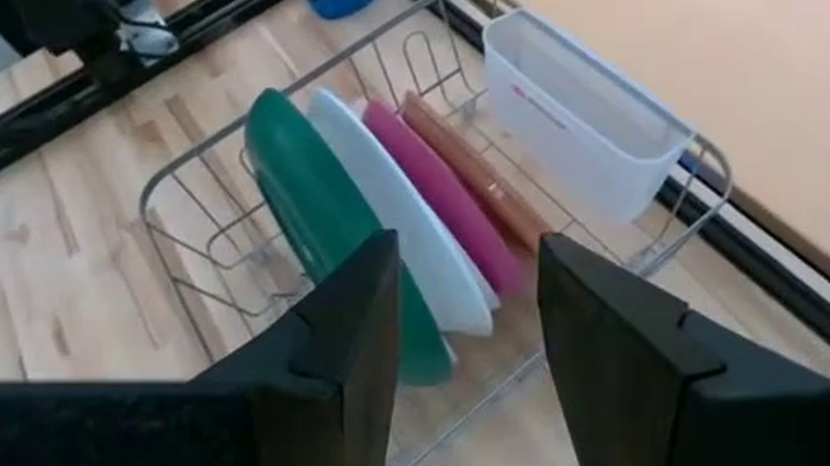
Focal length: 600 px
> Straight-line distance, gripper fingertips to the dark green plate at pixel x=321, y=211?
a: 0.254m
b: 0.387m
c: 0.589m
a
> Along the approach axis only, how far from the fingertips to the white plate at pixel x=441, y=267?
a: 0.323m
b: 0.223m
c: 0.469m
b
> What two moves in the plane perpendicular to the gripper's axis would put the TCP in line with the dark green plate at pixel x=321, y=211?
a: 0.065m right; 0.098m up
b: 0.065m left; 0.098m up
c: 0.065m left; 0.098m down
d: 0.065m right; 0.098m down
c
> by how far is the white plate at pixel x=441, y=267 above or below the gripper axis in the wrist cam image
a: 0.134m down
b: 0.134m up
a
